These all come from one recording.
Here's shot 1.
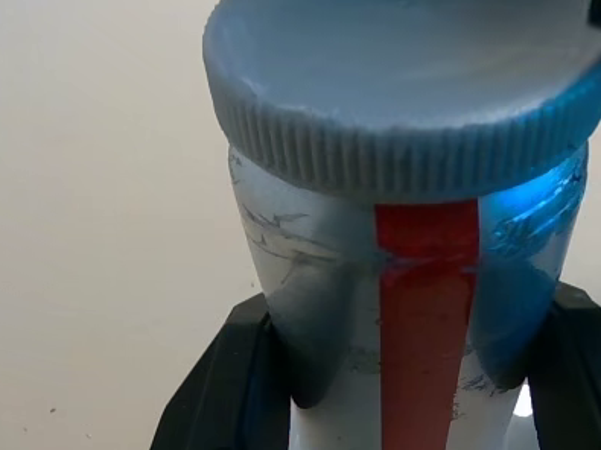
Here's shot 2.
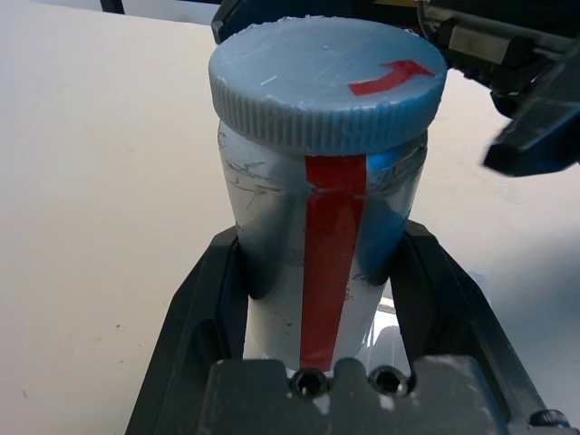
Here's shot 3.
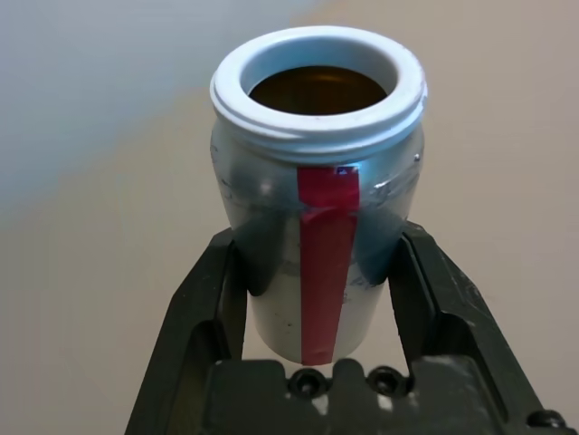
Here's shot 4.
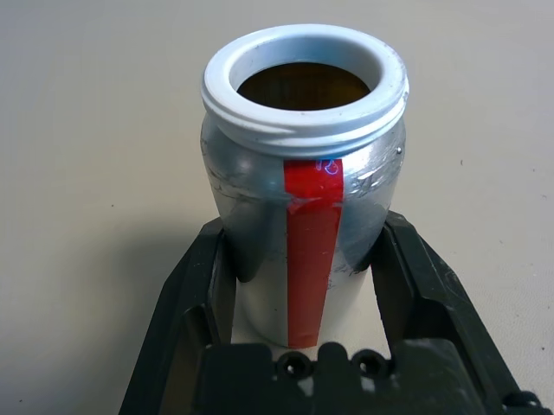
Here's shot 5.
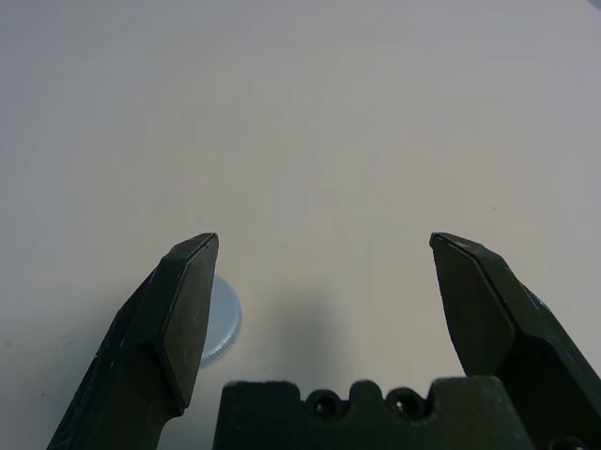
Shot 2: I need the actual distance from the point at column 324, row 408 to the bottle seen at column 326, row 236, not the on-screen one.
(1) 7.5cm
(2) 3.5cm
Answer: (2) 3.5cm
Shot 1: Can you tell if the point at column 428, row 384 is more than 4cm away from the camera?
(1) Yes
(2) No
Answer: (1) Yes
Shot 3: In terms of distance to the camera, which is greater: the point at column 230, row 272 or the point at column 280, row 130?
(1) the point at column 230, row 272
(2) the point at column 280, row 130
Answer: (1) the point at column 230, row 272
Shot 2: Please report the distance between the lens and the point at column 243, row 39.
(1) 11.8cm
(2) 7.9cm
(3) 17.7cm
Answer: (2) 7.9cm
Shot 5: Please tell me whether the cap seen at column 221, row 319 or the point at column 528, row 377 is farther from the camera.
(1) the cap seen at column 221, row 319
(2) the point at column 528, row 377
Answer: (1) the cap seen at column 221, row 319
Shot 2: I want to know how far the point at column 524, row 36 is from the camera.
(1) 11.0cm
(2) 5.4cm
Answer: (1) 11.0cm
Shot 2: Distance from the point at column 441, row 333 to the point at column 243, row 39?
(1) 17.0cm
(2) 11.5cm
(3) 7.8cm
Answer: (3) 7.8cm
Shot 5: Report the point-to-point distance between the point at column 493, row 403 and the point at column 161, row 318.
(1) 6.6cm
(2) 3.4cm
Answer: (1) 6.6cm
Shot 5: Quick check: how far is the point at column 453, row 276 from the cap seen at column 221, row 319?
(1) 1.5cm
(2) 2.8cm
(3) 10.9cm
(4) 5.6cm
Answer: (3) 10.9cm
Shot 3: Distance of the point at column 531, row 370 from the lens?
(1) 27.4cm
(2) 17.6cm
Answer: (2) 17.6cm
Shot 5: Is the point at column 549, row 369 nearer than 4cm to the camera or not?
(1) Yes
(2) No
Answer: (2) No
